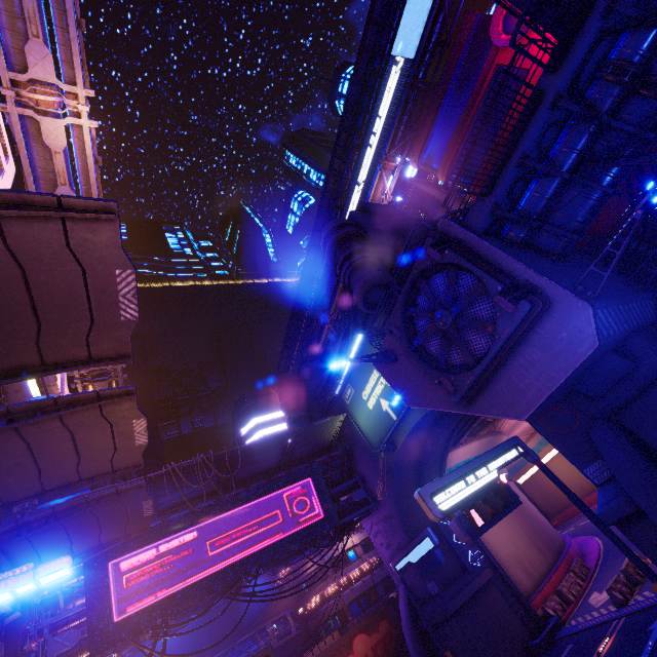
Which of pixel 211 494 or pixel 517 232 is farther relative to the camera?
pixel 211 494

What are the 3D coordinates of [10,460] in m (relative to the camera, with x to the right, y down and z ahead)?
(-8.09, 3.36, 8.37)

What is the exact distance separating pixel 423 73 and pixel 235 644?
61.5m

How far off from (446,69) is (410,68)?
12.2ft

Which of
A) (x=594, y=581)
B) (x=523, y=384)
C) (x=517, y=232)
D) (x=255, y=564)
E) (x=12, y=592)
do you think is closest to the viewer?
(x=12, y=592)

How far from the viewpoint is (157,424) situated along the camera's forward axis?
2798 inches

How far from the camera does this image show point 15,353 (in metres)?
6.82

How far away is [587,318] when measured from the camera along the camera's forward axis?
848 cm

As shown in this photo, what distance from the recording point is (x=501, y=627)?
771 inches

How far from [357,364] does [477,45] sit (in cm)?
3214

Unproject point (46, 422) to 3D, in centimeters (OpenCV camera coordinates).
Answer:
(-706, 235, 823)

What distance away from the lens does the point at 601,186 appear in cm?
1004

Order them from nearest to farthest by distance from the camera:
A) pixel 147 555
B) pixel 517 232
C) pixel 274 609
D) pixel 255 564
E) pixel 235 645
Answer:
pixel 517 232
pixel 147 555
pixel 255 564
pixel 235 645
pixel 274 609

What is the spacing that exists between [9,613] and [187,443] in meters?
74.9

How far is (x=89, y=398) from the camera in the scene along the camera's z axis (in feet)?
27.6

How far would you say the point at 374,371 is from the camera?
22.6 metres

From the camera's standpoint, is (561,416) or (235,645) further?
(235,645)

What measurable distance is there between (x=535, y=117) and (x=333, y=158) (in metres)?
39.3

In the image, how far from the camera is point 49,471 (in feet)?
30.5

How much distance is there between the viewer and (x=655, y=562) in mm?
11484

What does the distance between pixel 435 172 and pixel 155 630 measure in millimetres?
43313

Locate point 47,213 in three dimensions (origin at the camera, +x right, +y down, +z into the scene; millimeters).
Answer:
(-4661, -1917, 5453)

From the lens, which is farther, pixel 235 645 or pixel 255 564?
pixel 235 645
